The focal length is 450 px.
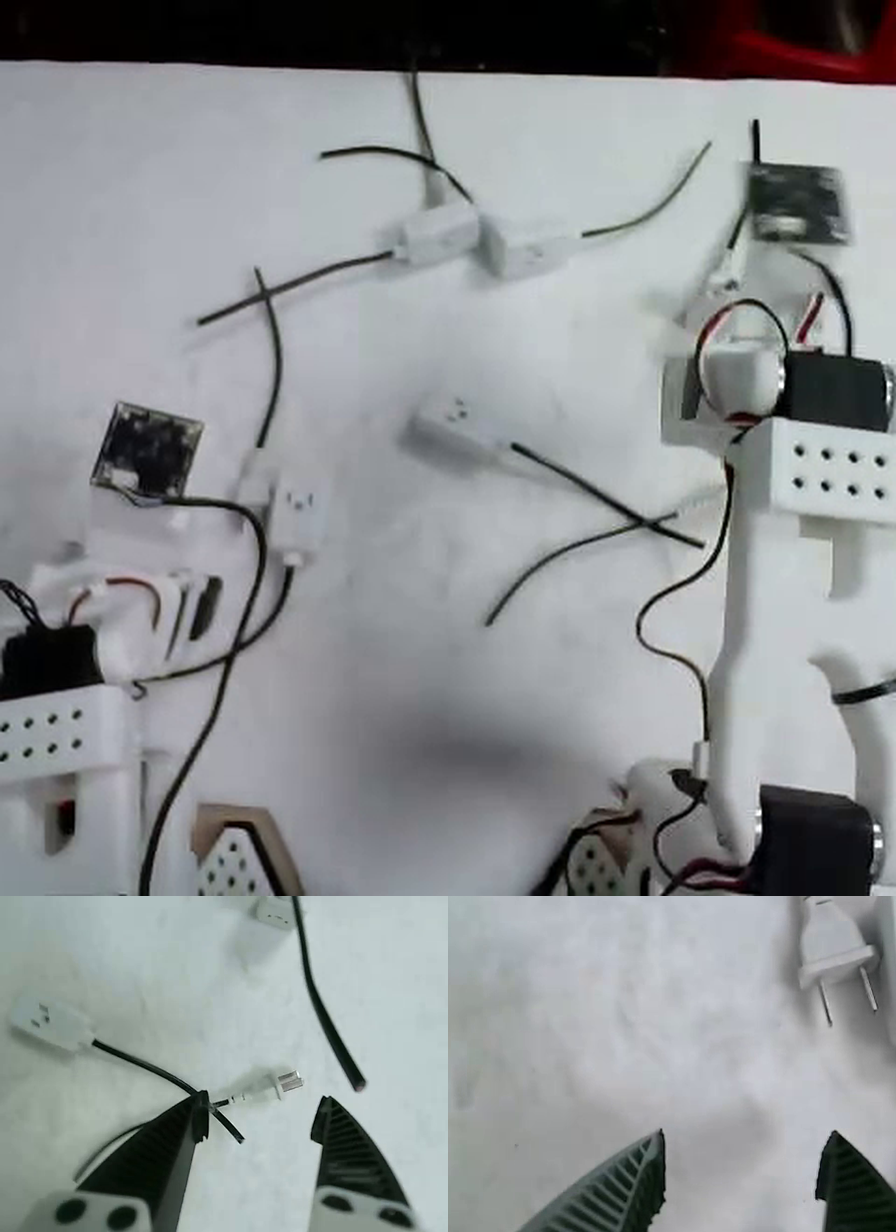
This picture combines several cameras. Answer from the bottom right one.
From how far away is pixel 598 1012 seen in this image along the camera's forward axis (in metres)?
0.145

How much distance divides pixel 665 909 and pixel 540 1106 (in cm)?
7.5

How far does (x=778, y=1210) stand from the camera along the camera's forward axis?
5.38 inches

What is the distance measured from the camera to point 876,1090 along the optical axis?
5.14 inches

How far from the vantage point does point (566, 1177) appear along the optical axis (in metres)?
0.149

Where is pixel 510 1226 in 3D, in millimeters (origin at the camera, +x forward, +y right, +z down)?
(153, -54, 54)

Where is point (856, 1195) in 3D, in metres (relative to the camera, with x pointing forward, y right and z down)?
(0.095, 0.039, 0.028)

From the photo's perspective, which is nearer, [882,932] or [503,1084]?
[882,932]

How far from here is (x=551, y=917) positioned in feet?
0.484

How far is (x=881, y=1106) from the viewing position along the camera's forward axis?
130 millimetres

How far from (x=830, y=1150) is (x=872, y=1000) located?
0.046m

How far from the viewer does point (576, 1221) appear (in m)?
0.092

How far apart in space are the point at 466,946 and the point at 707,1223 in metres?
0.120

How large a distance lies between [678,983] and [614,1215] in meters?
0.074

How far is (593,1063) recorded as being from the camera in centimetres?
14.6

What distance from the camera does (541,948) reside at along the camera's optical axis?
0.149 meters

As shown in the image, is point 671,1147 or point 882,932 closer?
point 882,932

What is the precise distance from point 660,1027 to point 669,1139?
35 millimetres

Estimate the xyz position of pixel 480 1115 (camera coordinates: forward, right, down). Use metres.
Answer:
(0.154, -0.064, 0.017)

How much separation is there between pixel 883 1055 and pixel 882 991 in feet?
0.060
